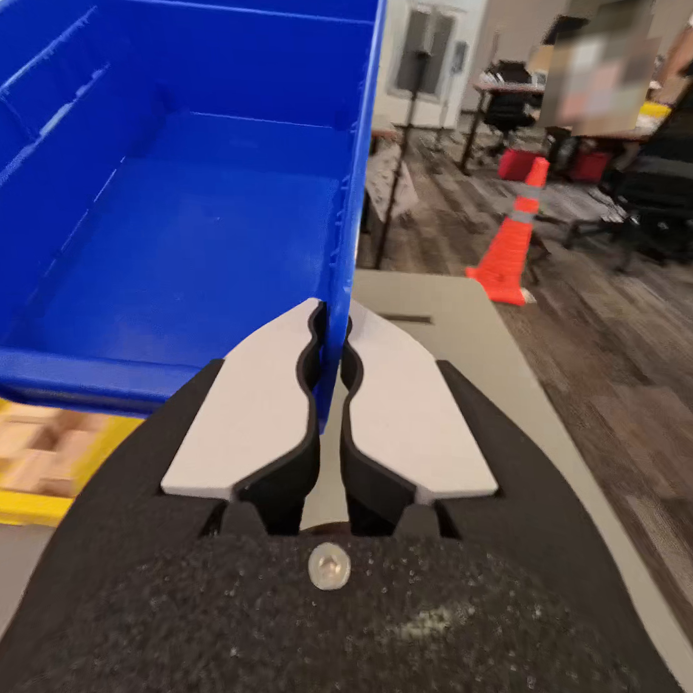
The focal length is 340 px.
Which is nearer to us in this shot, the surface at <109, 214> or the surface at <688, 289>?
the surface at <109, 214>
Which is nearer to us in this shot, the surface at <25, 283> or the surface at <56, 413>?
the surface at <25, 283>
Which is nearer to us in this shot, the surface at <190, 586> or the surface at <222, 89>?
the surface at <190, 586>
